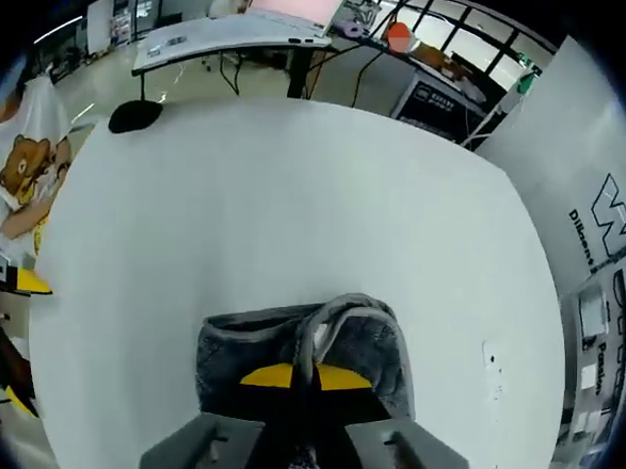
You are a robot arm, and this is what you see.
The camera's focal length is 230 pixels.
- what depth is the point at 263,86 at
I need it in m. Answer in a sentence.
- Measured from the camera, the point at 263,86 is 1.799 m away.
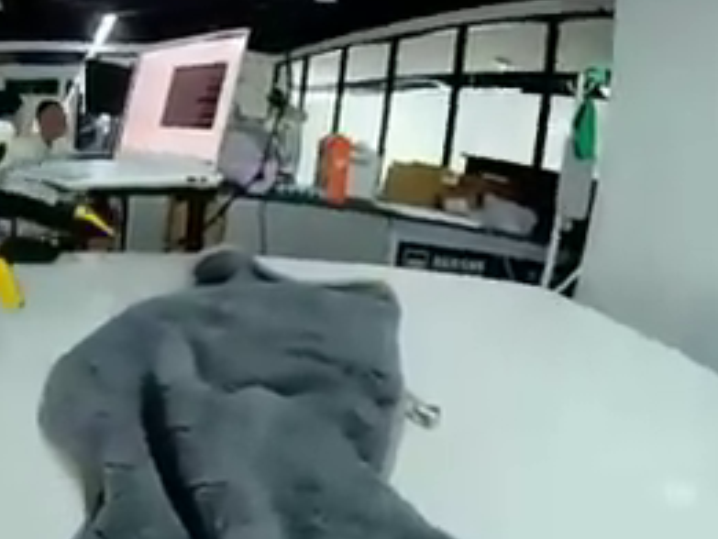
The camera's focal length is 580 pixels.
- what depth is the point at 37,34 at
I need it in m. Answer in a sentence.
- Measured from the camera, the point at 37,34 is 5.491 m away.
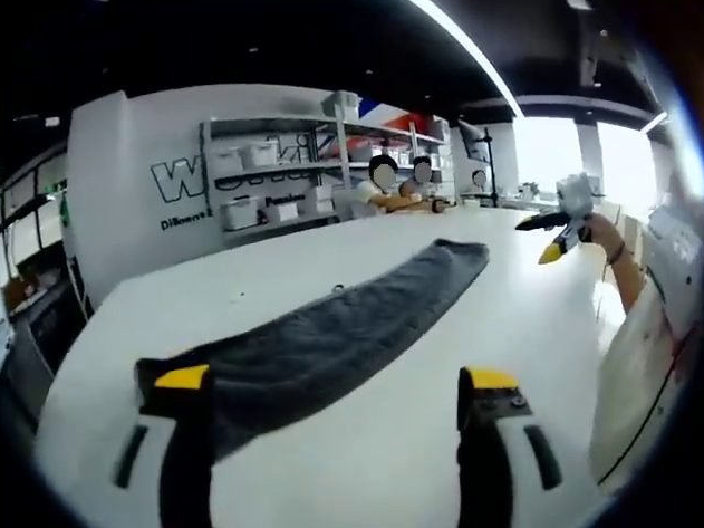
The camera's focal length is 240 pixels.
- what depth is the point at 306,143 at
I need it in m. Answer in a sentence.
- Measured from the camera, the point at 306,143 is 2.800 m away.
